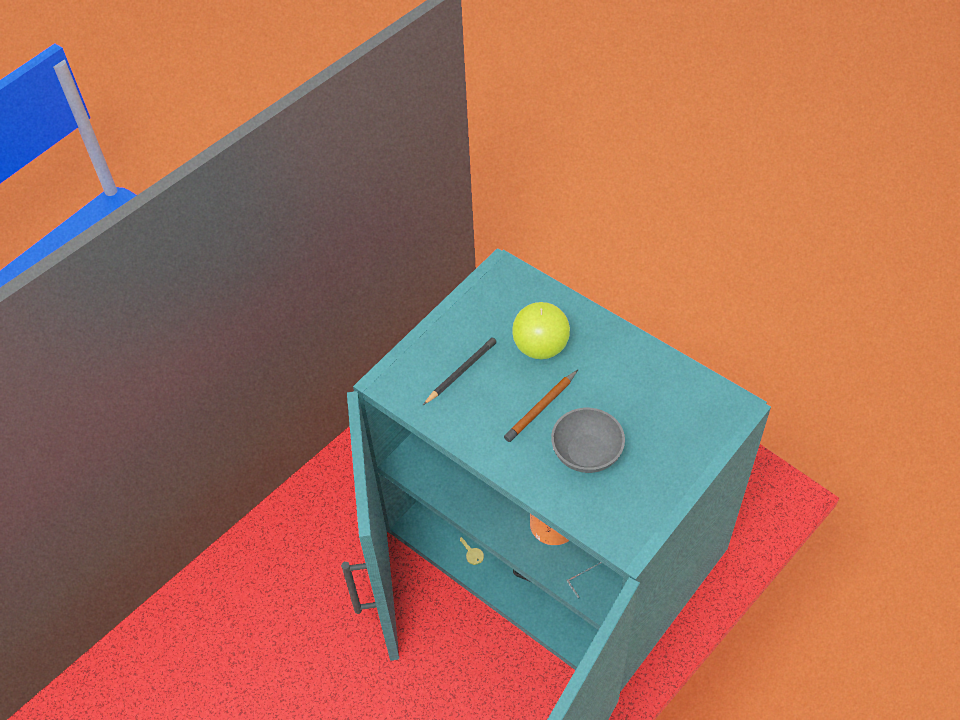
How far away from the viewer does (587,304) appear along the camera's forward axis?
1563 mm

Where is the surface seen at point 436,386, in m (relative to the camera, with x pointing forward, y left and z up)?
(1.491, 0.056, -0.034)

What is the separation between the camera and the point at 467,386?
1.490 m

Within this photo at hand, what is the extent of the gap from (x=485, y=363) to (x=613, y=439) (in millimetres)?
204

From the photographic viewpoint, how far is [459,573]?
5.717 feet

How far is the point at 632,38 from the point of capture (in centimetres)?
354.8

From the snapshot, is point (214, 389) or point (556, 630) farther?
point (214, 389)

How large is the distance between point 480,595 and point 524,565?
0.203m

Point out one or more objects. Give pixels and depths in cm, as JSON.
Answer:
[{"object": "marker", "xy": [539, 407], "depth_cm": 145.3}, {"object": "key", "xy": [473, 554], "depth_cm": 175.6}]

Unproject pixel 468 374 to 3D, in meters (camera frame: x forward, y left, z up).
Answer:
(1.501, 0.015, -0.019)

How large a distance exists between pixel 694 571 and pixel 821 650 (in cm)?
89.9

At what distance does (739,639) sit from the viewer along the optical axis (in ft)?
7.851

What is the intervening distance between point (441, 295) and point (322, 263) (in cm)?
39.0

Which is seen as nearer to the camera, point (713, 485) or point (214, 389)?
point (713, 485)

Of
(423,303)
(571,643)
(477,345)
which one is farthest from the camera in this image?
(423,303)

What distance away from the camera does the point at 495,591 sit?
1.723 meters

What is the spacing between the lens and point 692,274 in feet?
9.780

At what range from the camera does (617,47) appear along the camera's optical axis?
3.525 metres
